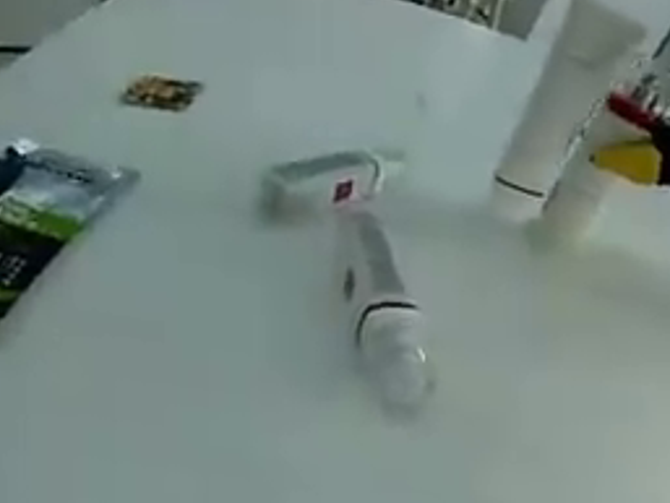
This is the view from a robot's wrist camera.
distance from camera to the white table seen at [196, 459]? 21.0 centimeters.
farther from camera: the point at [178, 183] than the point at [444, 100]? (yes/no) No.
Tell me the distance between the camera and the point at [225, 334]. 26.7 centimeters.
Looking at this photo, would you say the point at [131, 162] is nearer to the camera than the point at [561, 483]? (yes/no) No.
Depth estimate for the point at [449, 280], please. 34.0 centimeters.
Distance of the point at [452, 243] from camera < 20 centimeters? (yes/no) No.
